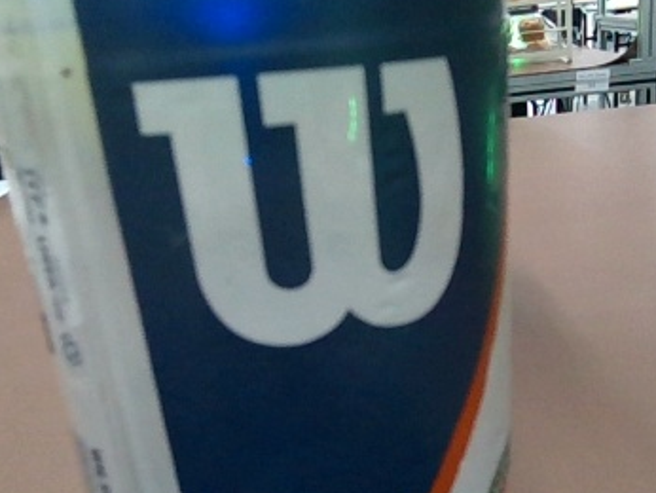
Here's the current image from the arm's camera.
Give me the depth of the point at 169,224. -> 82mm
Give me the depth of the point at 573,429. -> 340mm
Give me the depth of the point at 4,317. -> 582mm
Give me the depth of the point at 499,198. -> 95mm
Give me the depth of the point at 177,433. -> 90mm
